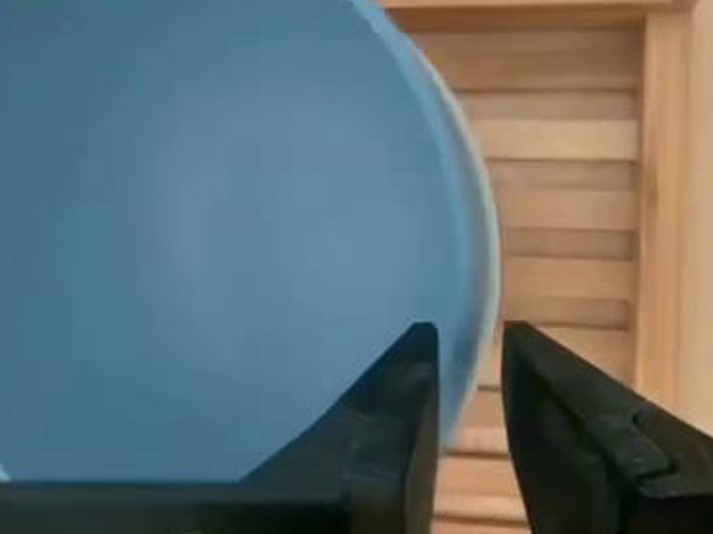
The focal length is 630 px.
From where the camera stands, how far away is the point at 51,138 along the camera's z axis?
0.173 metres

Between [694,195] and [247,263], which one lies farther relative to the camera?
[694,195]

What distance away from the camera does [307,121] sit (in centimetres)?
17.3

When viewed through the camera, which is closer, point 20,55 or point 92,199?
point 20,55

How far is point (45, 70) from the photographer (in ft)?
0.530

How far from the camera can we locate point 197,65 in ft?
0.555

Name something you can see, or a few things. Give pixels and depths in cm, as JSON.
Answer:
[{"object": "blue bowl", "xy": [183, 204], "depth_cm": 19.1}]

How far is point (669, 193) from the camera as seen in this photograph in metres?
0.217

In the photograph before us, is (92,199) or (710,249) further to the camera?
(710,249)

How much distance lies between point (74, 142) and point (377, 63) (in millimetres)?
87

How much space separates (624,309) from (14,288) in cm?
20.4

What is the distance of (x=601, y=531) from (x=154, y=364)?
0.157 m

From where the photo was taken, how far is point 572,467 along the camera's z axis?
0.072 meters

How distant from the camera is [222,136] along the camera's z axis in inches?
7.17

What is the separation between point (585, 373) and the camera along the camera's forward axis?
82 millimetres

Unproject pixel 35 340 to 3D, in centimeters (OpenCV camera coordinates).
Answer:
(-8.8, 2.0, 18.4)

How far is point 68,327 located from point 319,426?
14.2 cm

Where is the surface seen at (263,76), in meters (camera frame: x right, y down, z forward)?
(-0.024, -0.051, 0.169)
